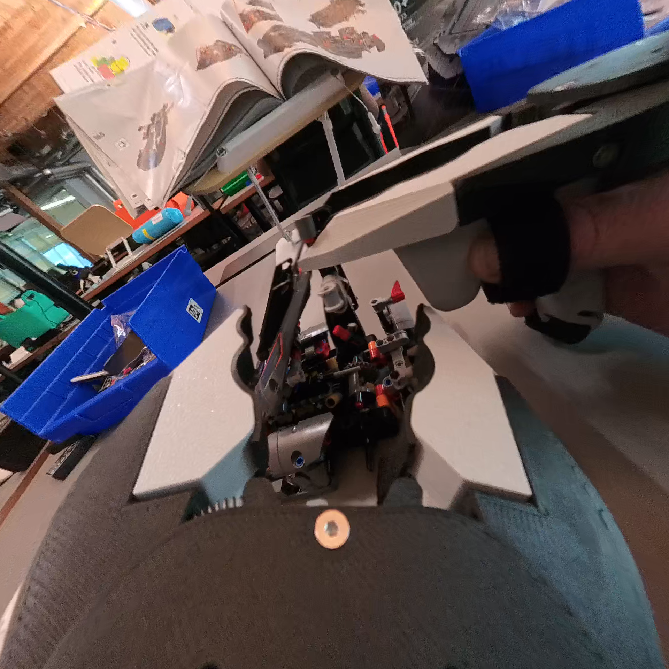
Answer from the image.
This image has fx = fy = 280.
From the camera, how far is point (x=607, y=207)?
Roughly 0.089 m from the viewpoint.
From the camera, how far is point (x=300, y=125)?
Roughly 0.395 m from the viewpoint.
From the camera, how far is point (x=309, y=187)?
Roughly 1.255 m from the viewpoint.
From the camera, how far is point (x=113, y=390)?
Roughly 0.343 m from the viewpoint.
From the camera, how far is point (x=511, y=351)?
Roughly 0.182 m from the viewpoint.
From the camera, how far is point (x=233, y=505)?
Roughly 0.071 m from the viewpoint.
